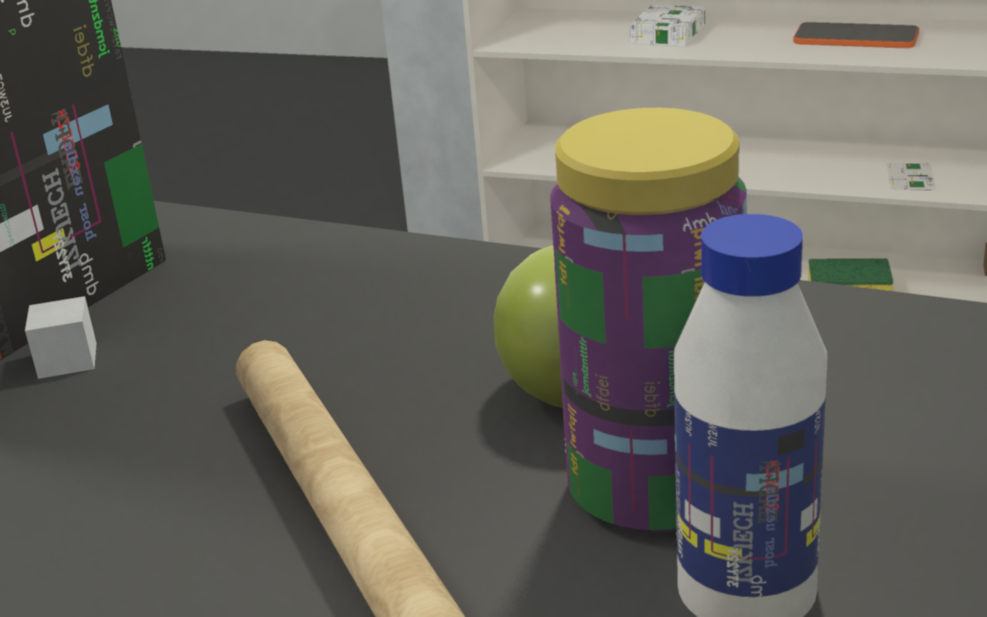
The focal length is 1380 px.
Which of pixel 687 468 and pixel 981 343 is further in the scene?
pixel 981 343

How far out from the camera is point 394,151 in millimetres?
2914

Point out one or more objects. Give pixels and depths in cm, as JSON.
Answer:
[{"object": "block", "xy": [61, 337], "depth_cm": 63.4}]

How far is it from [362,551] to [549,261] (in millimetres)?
152

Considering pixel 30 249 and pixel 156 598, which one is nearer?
pixel 156 598

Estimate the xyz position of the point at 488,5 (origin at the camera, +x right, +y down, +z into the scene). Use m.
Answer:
(-0.007, -0.406, 1.842)

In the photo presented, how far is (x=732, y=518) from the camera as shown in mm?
435

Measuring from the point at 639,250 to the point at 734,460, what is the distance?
0.242 feet

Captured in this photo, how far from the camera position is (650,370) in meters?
0.47

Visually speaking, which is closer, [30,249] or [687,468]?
[687,468]

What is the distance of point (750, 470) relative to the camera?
42.4cm

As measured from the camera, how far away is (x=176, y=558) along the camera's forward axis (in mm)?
513

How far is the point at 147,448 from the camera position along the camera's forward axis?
0.58 metres

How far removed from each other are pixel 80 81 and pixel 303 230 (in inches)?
5.94

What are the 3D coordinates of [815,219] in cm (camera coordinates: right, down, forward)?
(45.9, -12.7, 196.1)

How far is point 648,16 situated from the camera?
1788 mm

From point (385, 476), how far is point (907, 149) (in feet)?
4.74

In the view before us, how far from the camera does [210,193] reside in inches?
109.71
